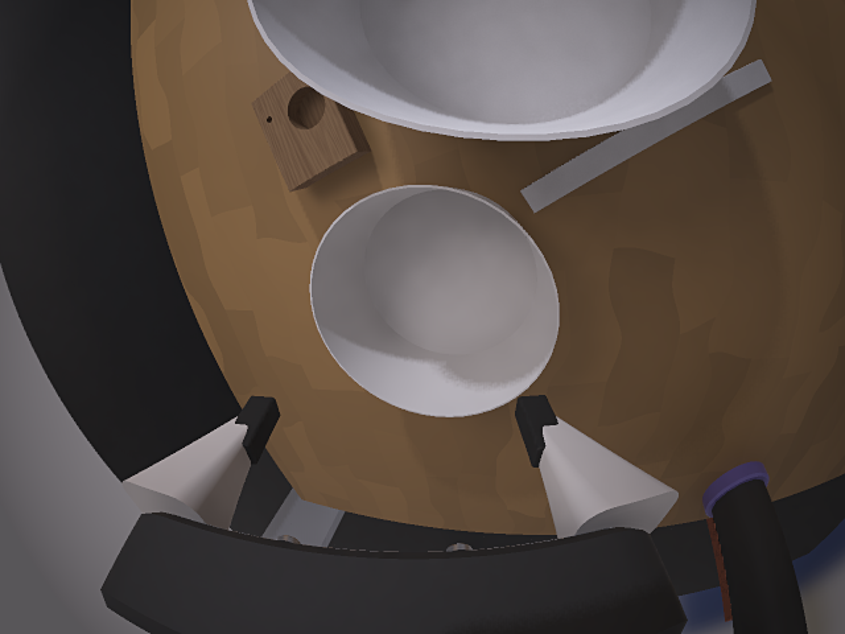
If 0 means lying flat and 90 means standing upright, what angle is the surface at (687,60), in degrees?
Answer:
83°.
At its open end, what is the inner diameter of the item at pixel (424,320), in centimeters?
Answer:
13.4 centimeters.
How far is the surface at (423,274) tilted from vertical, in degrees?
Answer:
90°.
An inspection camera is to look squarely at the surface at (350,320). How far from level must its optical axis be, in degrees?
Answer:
8°.
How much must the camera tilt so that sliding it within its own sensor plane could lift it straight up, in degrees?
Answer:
58°.
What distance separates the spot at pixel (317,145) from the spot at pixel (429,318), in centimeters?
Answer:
13.9 centimeters.
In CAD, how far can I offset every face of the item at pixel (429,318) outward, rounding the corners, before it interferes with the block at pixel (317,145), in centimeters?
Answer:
3.5 centimeters.
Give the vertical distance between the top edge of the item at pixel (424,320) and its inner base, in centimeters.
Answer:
5.7 centimeters.
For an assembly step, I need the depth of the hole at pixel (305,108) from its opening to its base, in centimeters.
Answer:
1.4 centimeters.
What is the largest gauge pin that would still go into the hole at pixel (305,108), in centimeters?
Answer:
2.9 centimeters.
